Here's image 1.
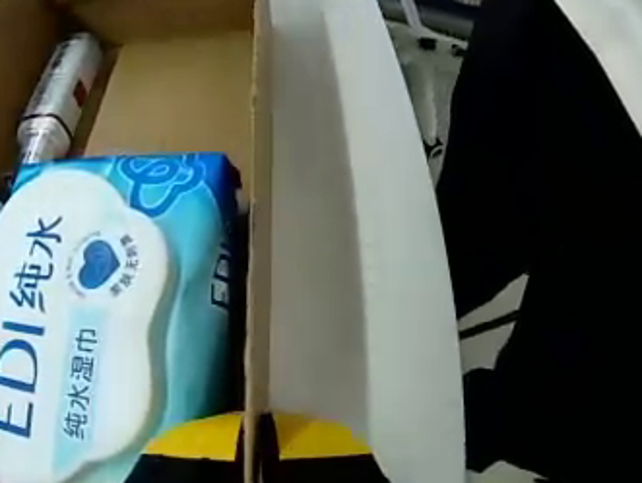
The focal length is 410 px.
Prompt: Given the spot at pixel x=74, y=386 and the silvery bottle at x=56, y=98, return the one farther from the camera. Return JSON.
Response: {"value": "silvery bottle at x=56, y=98"}

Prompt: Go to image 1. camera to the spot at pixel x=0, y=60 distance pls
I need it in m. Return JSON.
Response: {"value_m": 0.160}

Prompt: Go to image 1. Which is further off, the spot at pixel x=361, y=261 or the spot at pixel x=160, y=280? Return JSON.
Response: {"value": "spot at pixel x=361, y=261"}

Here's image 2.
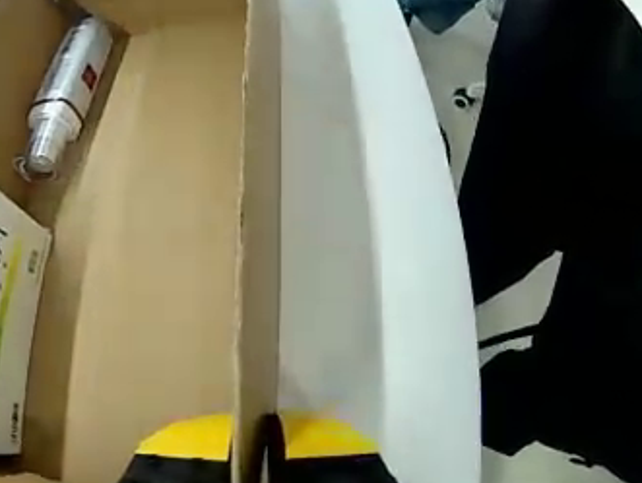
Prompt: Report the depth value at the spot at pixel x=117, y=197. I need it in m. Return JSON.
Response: {"value_m": 0.191}

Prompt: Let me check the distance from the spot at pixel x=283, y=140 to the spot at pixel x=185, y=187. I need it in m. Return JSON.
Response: {"value_m": 0.054}

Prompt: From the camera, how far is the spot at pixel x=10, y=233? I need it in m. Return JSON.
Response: {"value_m": 0.148}

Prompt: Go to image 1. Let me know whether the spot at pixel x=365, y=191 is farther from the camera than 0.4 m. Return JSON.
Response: {"value": false}

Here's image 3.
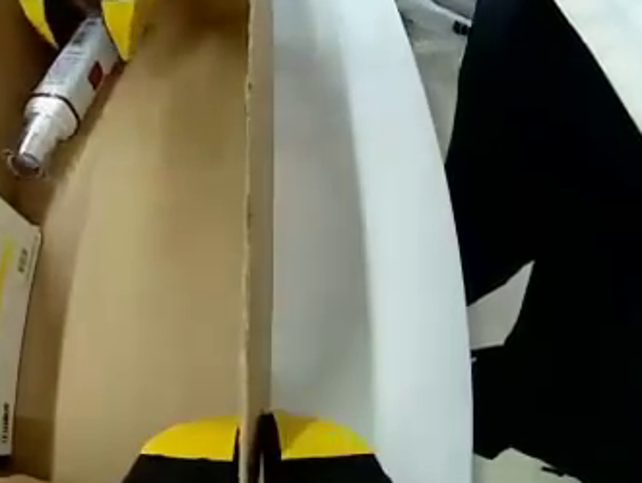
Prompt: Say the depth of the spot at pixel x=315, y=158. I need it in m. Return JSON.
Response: {"value_m": 0.199}

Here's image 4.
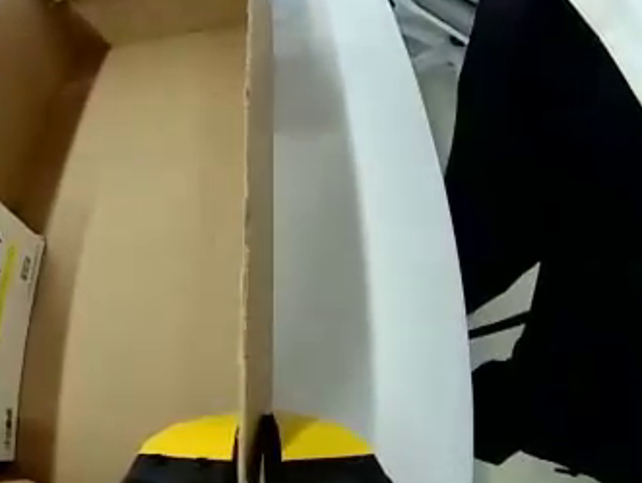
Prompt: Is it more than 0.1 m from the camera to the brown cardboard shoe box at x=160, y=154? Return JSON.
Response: {"value": true}

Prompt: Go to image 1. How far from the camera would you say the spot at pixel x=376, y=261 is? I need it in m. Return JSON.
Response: {"value_m": 0.187}

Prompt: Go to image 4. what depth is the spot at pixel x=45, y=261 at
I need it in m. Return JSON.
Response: {"value_m": 0.178}

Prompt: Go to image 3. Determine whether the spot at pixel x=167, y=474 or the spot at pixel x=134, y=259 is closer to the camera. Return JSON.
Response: {"value": "spot at pixel x=167, y=474"}

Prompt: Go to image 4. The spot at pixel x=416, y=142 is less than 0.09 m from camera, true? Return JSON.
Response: {"value": false}

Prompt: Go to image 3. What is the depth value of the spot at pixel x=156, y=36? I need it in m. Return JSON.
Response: {"value_m": 0.234}

